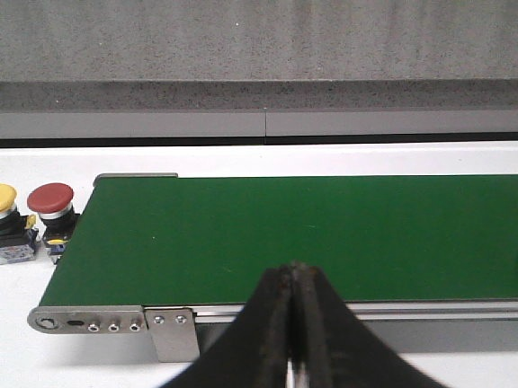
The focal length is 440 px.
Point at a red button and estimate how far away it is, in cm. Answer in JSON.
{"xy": [50, 198], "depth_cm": 39.4}
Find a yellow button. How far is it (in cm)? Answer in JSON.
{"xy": [6, 190], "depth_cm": 40.2}
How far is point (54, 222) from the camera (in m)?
0.399
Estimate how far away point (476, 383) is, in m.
0.348
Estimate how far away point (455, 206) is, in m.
0.402
